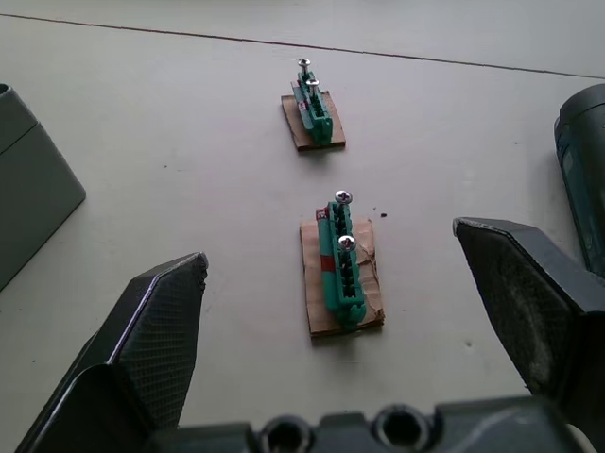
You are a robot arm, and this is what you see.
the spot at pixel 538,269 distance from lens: 7cm.
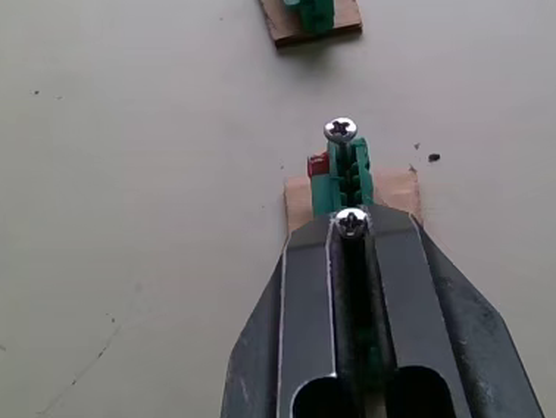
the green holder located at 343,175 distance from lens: 11cm.
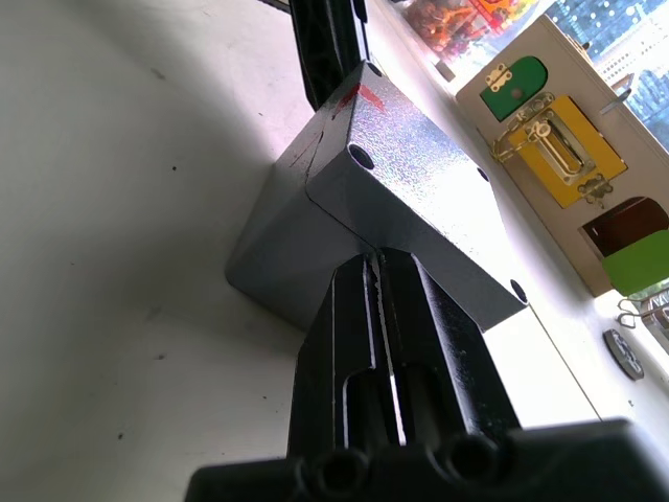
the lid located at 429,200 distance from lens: 10cm.
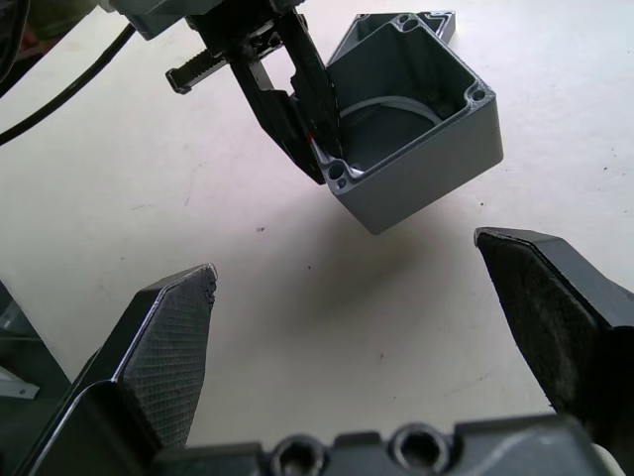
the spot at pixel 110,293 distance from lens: 26cm.
